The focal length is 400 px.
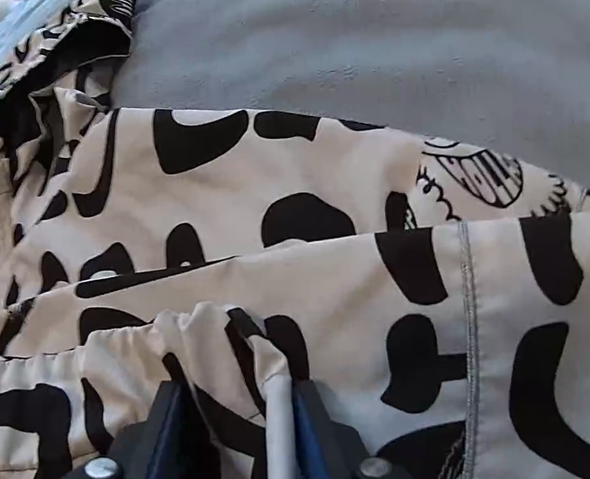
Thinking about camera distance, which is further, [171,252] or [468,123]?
[171,252]

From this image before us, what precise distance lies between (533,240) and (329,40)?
14.0cm

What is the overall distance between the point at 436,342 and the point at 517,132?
8.6 cm

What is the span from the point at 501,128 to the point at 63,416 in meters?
0.195

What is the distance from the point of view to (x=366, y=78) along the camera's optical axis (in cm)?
16.8

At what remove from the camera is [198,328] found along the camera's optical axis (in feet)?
0.395

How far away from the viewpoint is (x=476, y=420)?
0.301ft

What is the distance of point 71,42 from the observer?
0.855 feet

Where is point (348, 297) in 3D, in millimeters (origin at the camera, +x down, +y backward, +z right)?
(17, -117, 16)

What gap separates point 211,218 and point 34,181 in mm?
179

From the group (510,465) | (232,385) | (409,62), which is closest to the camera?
(510,465)

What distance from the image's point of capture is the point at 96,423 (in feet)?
0.384

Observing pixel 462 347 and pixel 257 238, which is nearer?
pixel 462 347

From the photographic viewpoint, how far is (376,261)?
0.383 ft

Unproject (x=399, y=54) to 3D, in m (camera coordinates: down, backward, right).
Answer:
(-0.085, -0.166, 0.050)

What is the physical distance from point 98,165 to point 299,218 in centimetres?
12.6

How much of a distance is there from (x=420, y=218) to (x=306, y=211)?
0.041 metres

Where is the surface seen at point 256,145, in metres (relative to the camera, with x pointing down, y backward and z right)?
(-0.039, -0.164, -0.015)

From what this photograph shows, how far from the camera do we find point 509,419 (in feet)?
0.291

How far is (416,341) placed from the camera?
106 mm

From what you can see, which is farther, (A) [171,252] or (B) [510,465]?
(A) [171,252]

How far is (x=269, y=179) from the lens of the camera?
0.516 ft

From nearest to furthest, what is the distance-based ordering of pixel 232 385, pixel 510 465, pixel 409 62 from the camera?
pixel 510 465 → pixel 232 385 → pixel 409 62
